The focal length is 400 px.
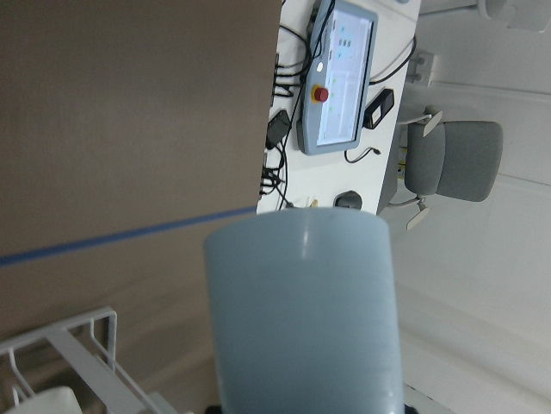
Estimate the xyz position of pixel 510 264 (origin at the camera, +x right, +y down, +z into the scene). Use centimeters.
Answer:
(128.9, 32.3, 218.5)

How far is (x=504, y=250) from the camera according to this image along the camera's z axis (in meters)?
2.19

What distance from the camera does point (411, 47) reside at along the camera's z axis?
3.603ft

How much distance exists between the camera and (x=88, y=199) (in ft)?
1.31

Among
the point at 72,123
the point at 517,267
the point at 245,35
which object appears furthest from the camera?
the point at 517,267

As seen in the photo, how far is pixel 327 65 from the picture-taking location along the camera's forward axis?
76.9cm

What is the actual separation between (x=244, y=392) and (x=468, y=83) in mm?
2384

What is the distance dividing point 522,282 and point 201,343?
84.32 inches

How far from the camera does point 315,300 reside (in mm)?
120

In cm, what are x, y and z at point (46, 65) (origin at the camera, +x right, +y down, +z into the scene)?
(-19.5, -11.8, 33.7)

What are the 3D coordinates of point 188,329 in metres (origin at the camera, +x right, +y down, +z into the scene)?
(-0.127, 0.179, 0.574)

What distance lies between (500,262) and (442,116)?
88.1cm

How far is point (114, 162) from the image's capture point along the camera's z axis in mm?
410

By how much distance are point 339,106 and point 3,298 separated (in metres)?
0.68

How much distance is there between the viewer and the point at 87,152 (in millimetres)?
385

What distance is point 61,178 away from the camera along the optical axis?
1.226 ft

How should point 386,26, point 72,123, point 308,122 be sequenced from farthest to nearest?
point 386,26 → point 308,122 → point 72,123

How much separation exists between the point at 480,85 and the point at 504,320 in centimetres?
131.0

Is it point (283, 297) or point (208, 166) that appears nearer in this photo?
point (283, 297)

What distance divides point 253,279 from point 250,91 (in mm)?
440

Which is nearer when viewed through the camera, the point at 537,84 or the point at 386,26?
the point at 386,26

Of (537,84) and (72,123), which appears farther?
(537,84)

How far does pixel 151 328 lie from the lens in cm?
51.9
